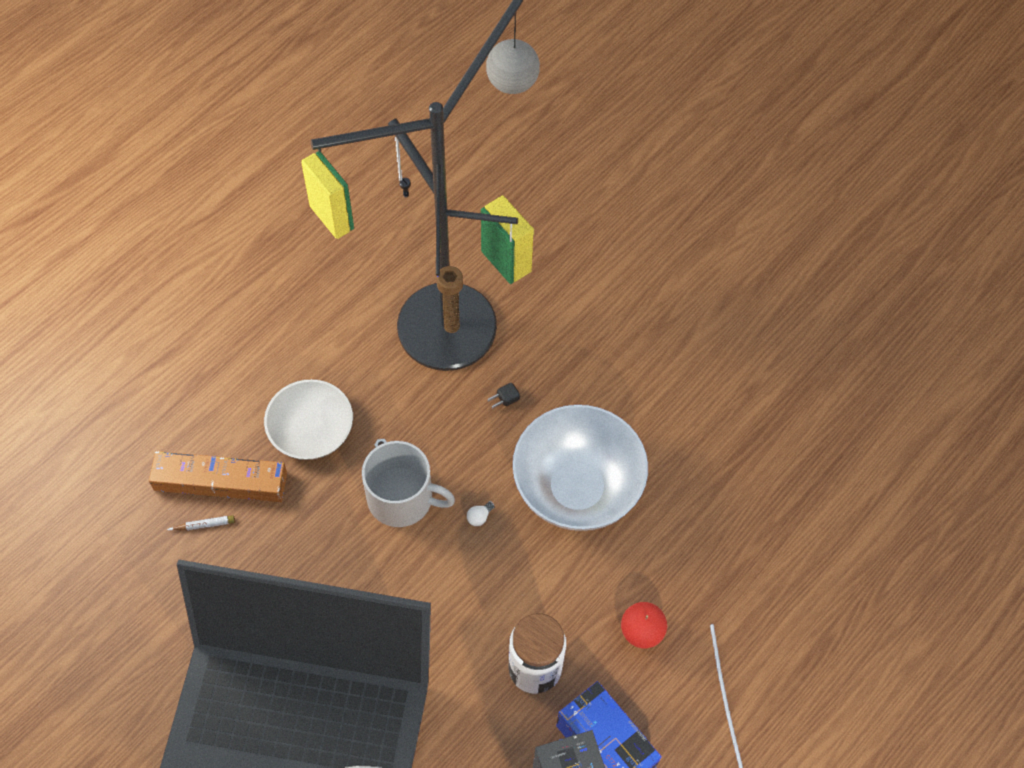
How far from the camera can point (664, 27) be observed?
232.4 centimetres

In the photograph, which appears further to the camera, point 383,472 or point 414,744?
point 383,472

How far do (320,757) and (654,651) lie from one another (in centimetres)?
45.3

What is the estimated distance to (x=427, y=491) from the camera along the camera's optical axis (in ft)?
6.131

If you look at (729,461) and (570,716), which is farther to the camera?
(729,461)

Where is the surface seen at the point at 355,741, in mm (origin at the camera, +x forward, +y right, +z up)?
(1763, -198, -453)

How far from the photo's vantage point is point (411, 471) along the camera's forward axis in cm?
194.3

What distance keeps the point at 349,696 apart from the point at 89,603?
376 millimetres

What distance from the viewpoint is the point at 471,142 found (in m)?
2.209

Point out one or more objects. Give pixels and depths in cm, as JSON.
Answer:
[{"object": "mug", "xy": [400, 484], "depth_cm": 193.4}, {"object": "sponge", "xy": [328, 194], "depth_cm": 157.1}]

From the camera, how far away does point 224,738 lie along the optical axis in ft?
5.778

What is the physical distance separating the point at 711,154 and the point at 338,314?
646mm

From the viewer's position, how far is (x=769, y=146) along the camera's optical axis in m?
2.215

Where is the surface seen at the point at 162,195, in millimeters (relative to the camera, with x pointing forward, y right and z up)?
(2153, -541, 292)

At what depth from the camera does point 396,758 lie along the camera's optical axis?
1754 millimetres

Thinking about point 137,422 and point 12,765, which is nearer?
point 12,765

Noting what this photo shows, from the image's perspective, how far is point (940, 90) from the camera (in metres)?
2.272

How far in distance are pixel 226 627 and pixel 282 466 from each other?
24.8cm
